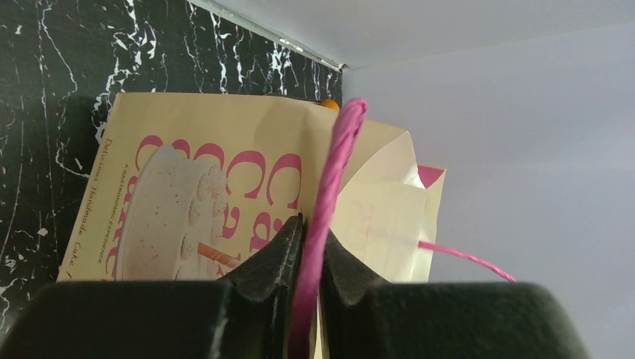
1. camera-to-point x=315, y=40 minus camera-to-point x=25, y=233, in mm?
366 mm
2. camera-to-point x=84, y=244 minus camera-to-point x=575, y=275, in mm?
-390 mm
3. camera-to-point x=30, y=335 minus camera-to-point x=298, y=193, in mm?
-122 mm
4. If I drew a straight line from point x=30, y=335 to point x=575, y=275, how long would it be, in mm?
803 mm
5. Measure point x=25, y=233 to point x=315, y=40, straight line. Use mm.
542 mm
